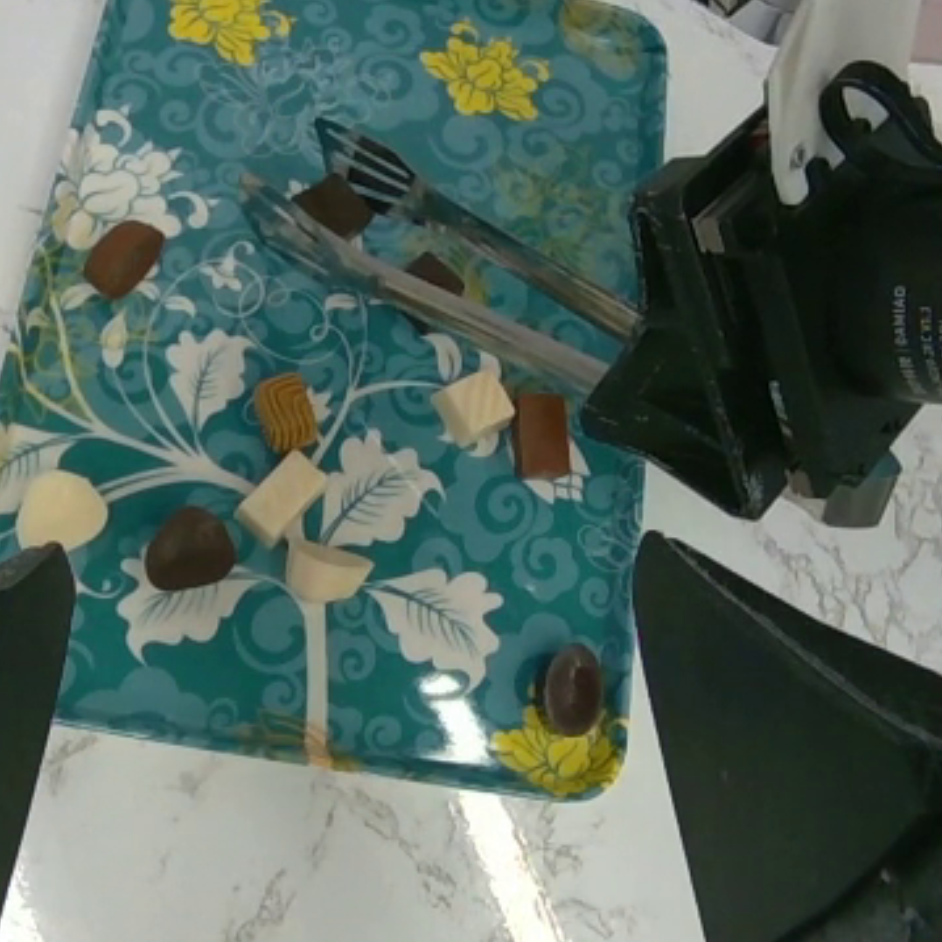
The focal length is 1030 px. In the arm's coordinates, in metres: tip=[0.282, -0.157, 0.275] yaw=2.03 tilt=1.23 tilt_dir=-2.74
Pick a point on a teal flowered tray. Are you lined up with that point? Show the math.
Teal flowered tray: at (253, 27)
Spot straight below the gripper: (243, 719)
Error right in the image ≈ -0.006 m
Error up in the image ≈ 0.312 m
Image right, in the arm's axes = (cos(yaw), sin(yaw)) = (cos(2.03), sin(2.03)) = (-0.443, 0.896)
Image up, in the arm's axes = (-sin(yaw), cos(yaw)) = (-0.896, -0.443)
Move = error right × image right + error up × image up = -0.006 × (-0.443, 0.896) + 0.312 × (-0.896, -0.443) = (-0.277, -0.144) m
Target = tip + move = (0.282, -0.157) + (-0.277, -0.144) = (0.005, -0.301) m
Length of the move = √((-0.277)² + (-0.144)²) = 0.312 m
Lined up (within 0.02 m)? 0.312 ≥ 0.02, so no
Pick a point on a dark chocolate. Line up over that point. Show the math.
Dark chocolate: at (190, 554)
Spot straight below the gripper: (243, 719)
Error right in the image ≈ -0.023 m
Error up in the image ≈ 0.057 m
Image right, in the arm's axes = (cos(yaw), sin(yaw)) = (cos(2.03), sin(2.03)) = (-0.443, 0.896)
Image up, in the arm's axes = (-sin(yaw), cos(yaw)) = (-0.896, -0.443)
Move = error right × image right + error up × image up = -0.023 × (-0.443, 0.896) + 0.057 × (-0.896, -0.443) = (-0.041, -0.046) m
Target = tip + move = (0.282, -0.157) + (-0.041, -0.046) = (0.241, -0.203) m
Length of the move = √((-0.041)² + (-0.046)²) = 0.062 m
Lined up to begin with (within 0.02 m)? 0.062 ≥ 0.02, so no
